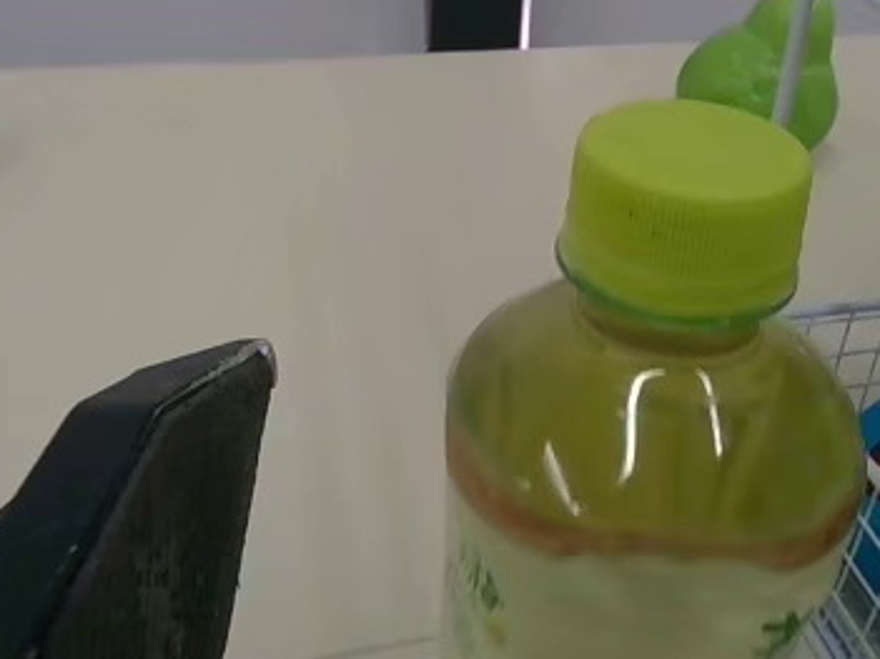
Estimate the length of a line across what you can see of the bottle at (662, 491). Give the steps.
Physical size ~ 5.8 cm
Endpoints: (451, 483), (861, 500)
Size in pixels = sqrt((861 - 451)**2 + (500 - 483)**2) = 410 px
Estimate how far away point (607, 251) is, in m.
0.121
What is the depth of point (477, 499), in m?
0.137
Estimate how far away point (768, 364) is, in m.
0.131
